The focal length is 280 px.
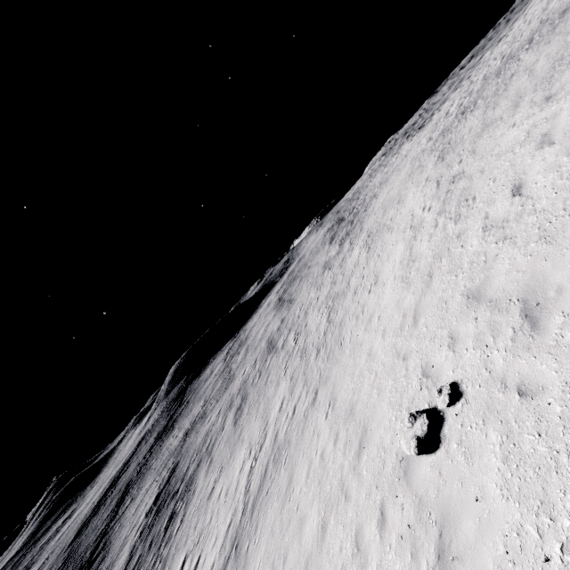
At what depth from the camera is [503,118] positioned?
10.6 metres

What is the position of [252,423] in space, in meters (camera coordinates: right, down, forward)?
(-2.71, 11.54, 23.75)

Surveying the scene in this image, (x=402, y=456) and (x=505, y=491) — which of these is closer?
(x=505, y=491)

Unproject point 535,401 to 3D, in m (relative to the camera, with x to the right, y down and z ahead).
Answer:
(3.76, 1.74, 4.27)

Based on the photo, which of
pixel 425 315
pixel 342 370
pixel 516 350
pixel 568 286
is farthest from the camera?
pixel 342 370

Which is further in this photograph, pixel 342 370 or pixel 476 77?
pixel 476 77

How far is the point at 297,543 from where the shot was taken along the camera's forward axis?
956cm

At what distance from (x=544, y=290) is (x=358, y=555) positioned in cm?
692

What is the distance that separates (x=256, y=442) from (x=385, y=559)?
16257 mm

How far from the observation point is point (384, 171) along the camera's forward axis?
44906 millimetres

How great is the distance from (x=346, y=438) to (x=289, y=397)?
31.6 feet

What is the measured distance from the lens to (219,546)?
16.9 m

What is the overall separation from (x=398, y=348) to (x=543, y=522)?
5838 mm

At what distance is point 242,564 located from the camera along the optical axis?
518 inches

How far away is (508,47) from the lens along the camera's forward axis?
54.9 feet

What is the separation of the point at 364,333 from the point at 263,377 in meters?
18.6

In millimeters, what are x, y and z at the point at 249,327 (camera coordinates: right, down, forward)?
(-7688, 9245, 62281)

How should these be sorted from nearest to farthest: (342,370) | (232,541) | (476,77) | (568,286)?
1. (568,286)
2. (342,370)
3. (232,541)
4. (476,77)

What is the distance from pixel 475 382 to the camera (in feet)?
18.2

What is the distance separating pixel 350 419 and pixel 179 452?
3973 centimetres

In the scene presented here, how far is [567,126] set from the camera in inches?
258

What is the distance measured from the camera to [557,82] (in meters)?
8.14
